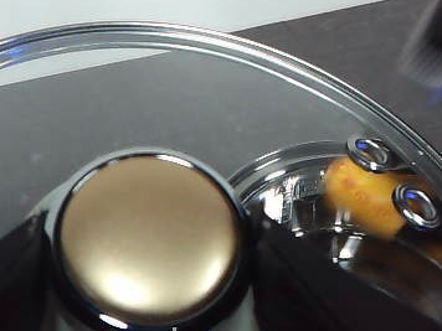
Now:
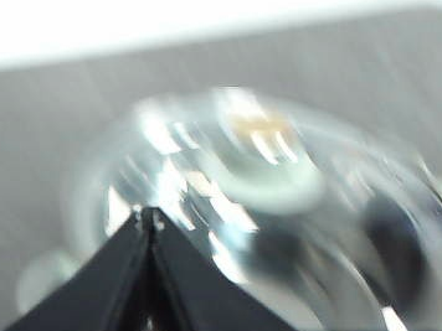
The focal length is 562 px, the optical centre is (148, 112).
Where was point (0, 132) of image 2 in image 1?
[125, 131]
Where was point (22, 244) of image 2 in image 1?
hidden
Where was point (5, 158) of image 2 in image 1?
hidden
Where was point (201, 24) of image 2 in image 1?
[317, 4]
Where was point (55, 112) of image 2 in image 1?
[173, 109]
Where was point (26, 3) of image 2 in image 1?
out of view
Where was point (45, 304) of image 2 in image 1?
on the gripper
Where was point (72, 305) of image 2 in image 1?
on the gripper
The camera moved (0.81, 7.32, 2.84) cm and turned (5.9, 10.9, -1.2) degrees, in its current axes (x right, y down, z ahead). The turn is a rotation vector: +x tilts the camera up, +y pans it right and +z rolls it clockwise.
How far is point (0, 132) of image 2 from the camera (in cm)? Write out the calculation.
In image 1: (125, 131)
Lens distortion: small
Corrected for the turn = (125, 131) rotated by (-5.9, -10.9, 1.2) degrees = (14, 189)
Disparity in y = 189 - 132 = 57 px
Pixels from centre = 189 - 112 = 77 px
Depth = (focal length * move down - pixels from centre * move ahead) / disparity = (562 * 7.32 - 77 * 2.84) / 57 = (4113.84 - 218.68) / 57 = 3895.16 / 57 = 68.3 cm
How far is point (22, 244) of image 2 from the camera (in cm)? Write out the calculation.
In image 1: hidden, so can't triangulate
Depth ≈ 51.5 cm
